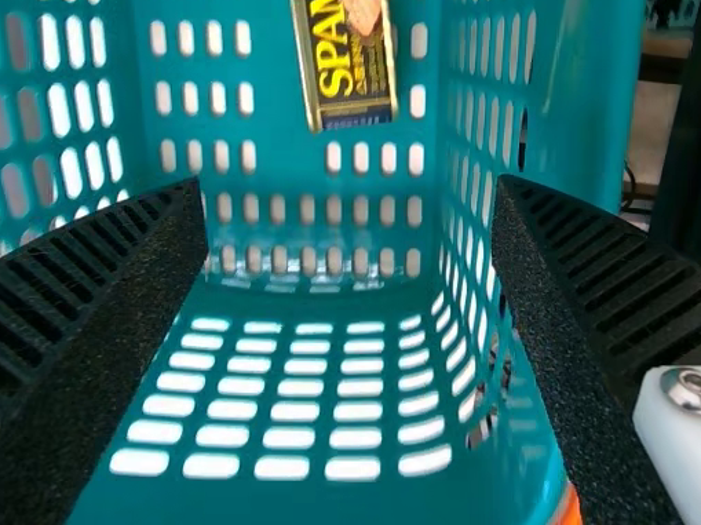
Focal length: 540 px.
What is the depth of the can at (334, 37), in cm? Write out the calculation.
Actual size ≈ 4.2 cm
Opposite edges: (298, 42), (390, 31)
Apparent size = √((390 - 298)² + (42 - 31)²) = 93 px
Depth = focal length · actual size / apparent size = 540 · 4.2 / 93 = 24.4 cm
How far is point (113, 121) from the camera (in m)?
0.268
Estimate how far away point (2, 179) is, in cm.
21.1
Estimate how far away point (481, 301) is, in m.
0.237
